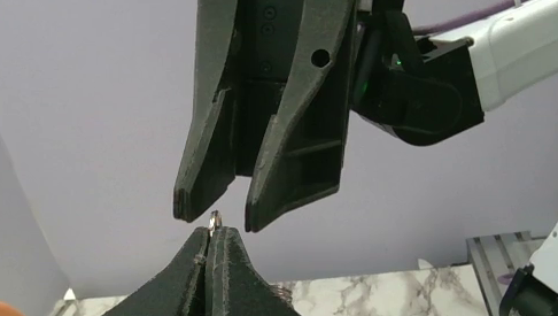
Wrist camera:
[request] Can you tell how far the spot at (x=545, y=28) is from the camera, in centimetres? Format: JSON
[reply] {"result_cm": 34.9}
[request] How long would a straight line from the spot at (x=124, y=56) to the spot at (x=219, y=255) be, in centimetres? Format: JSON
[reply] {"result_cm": 70.8}
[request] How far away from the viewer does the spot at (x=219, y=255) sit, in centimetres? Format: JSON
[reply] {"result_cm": 11.3}
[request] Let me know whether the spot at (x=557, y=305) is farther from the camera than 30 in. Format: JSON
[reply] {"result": false}
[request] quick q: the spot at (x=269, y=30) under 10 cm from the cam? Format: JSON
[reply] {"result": false}
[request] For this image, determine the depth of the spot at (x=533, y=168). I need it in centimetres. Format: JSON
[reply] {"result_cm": 74.9}
